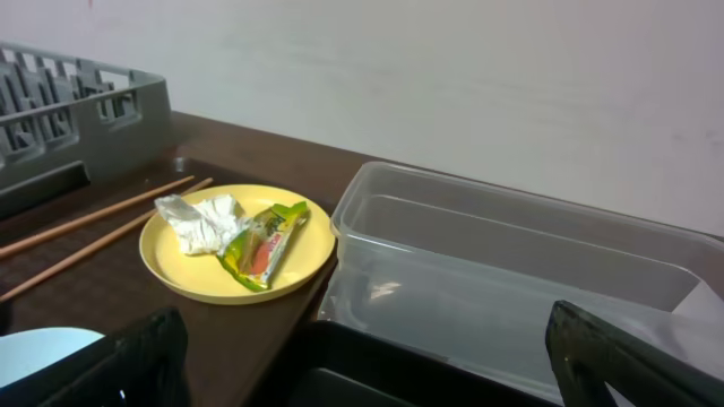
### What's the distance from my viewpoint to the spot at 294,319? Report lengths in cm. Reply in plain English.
The spot at 294,319 lies at roughly 30.5 cm from the camera.

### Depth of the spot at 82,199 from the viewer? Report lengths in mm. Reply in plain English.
The camera sees the spot at 82,199 at a depth of 413 mm.

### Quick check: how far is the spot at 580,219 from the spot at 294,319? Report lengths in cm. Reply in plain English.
As the crow flies, the spot at 580,219 to the spot at 294,319 is 27.0 cm.

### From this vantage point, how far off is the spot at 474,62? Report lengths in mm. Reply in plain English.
The spot at 474,62 sits 533 mm from the camera.

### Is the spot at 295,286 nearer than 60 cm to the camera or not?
yes

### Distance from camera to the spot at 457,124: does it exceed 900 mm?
no

